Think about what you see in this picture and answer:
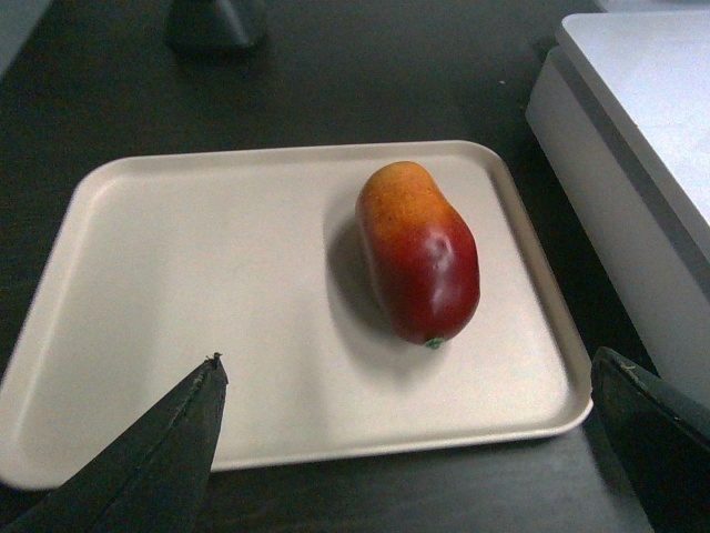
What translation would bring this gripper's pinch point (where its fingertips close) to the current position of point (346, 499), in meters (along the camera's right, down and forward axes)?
(-0.018, 0.081, 0.105)

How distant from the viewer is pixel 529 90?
395 millimetres

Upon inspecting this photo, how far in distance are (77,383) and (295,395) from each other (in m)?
0.114

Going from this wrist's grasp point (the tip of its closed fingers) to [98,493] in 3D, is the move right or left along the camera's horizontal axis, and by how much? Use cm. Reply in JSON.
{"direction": "left", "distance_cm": 4.8}

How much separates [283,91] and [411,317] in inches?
10.42

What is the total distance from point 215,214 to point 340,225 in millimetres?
84

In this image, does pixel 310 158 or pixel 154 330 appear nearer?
pixel 154 330

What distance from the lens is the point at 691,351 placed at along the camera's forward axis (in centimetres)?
19.6

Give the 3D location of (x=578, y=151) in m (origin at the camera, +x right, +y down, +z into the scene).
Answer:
(0.134, -0.079, 0.282)

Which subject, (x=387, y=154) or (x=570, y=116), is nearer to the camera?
(x=570, y=116)

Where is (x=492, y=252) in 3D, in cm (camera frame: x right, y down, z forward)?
(8.0, -1.5, 28.5)

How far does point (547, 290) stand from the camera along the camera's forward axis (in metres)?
0.266

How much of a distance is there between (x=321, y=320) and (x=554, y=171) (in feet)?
0.691

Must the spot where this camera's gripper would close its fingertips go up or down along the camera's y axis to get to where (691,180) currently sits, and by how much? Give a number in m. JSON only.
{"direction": "up", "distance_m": 0.068}

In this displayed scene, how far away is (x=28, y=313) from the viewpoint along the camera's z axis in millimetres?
244

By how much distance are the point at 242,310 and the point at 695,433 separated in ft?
0.733

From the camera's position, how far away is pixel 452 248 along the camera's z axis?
217mm

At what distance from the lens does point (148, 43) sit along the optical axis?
41.9 cm

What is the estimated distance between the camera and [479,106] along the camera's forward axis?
0.379 meters

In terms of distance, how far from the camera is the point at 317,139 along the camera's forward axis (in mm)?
348

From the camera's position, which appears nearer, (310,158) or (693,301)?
(693,301)

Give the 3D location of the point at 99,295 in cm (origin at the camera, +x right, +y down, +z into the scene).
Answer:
(-15.7, 1.1, 25.9)

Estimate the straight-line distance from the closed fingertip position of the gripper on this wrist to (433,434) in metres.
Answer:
0.135

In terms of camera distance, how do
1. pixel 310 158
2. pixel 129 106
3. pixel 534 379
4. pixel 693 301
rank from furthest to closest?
pixel 129 106 > pixel 310 158 > pixel 534 379 > pixel 693 301

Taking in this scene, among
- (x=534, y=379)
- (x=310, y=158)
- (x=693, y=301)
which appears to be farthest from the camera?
(x=310, y=158)

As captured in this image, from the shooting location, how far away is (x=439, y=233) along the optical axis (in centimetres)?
22.0

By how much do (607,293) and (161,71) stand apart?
402 millimetres
